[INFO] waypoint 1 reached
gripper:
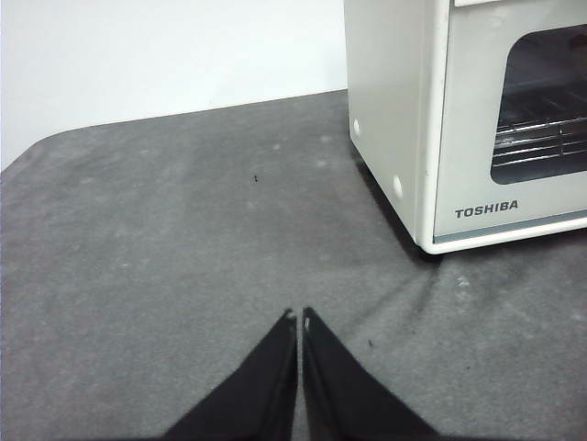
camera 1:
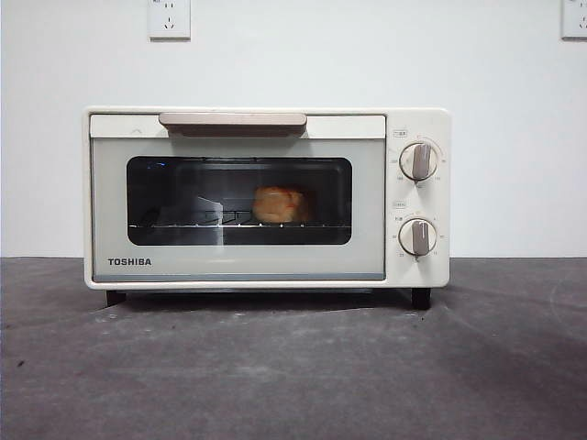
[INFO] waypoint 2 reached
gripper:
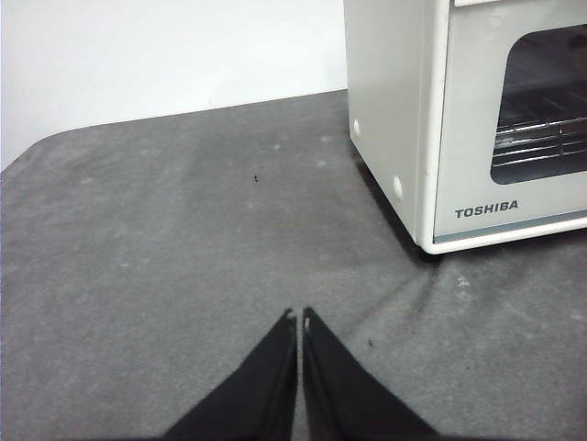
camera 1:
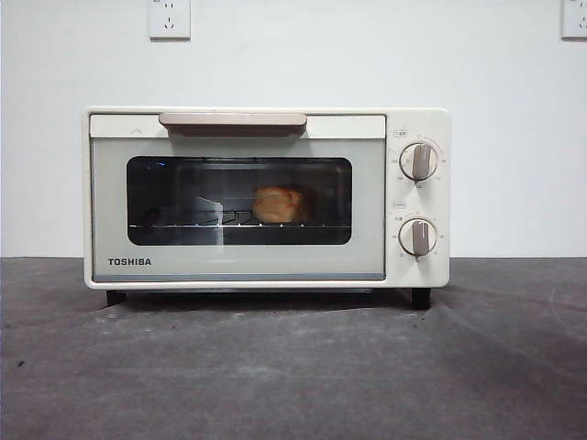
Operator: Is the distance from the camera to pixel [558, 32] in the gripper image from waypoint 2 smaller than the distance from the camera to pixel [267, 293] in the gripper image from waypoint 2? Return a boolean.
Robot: true
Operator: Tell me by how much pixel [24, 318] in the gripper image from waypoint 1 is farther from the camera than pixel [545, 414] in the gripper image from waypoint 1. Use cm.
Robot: 11 cm
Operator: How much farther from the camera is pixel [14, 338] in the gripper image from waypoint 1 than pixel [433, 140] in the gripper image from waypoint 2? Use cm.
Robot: 6 cm
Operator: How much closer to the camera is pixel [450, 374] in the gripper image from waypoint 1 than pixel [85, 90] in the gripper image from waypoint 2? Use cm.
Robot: 42 cm
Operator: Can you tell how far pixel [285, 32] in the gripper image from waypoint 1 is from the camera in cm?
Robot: 64 cm
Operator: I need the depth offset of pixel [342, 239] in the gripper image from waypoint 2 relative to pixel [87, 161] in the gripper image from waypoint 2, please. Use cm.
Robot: -22 cm
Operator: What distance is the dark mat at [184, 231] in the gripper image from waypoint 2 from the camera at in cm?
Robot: 39 cm
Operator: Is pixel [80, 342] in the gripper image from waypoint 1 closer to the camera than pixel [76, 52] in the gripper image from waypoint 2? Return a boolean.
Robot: true
